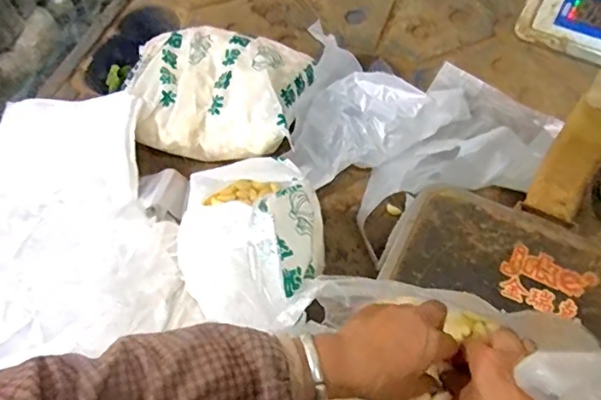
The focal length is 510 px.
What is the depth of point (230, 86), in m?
0.686
